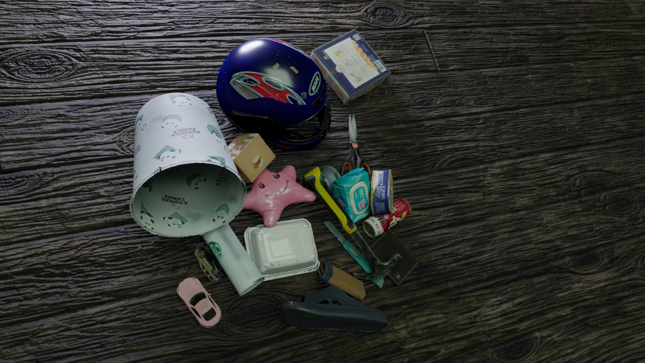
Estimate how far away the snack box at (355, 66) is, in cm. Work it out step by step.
Edges: (332, 39), (367, 93)
Real size ~ 18.9 cm
Apparent size = sqrt((367 - 332)**2 + (93 - 39)**2) = 64 px
Focal length ~ 460 px
Distance from the camera = focal length * real size / apparent size = 460 * 18.9 / 64 = 135.8 cm
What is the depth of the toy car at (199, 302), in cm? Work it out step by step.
Edges: (183, 280), (216, 324)
Real size ~ 12.2 cm
Apparent size = sqrt((216 - 183)**2 + (324 - 280)**2) = 55 px
Distance from the camera = focal length * real size / apparent size = 460 * 12.2 / 55 = 102.0 cm
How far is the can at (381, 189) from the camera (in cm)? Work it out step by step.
Edges: (380, 170), (382, 214)
Real size ~ 11.7 cm
Apparent size = sqrt((382 - 380)**2 + (214 - 170)**2) = 44 px
Distance from the camera = focal length * real size / apparent size = 460 * 11.7 / 44 = 122.3 cm
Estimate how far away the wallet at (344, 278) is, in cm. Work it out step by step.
Edges: (318, 268), (365, 293)
Real size ~ 12.9 cm
Apparent size = sqrt((365 - 318)**2 + (293 - 268)**2) = 53 px
Distance from the camera = focal length * real size / apparent size = 460 * 12.9 / 53 = 112.0 cm
